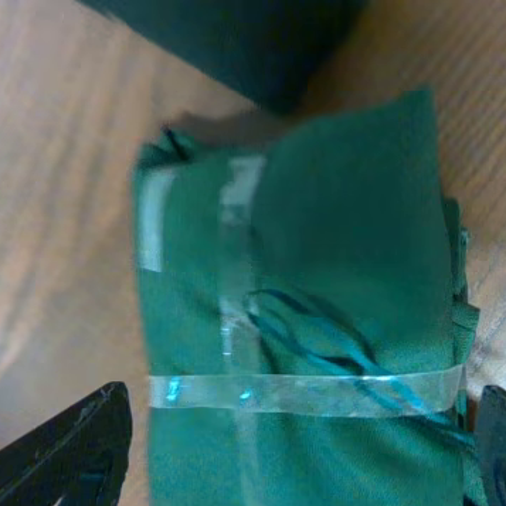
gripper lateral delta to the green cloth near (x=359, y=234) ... right: 16 millimeters
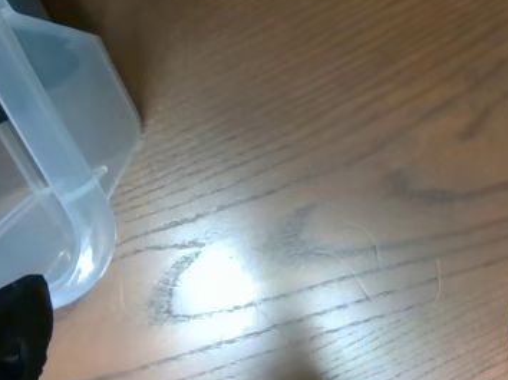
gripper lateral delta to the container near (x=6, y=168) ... left: 162 millimeters
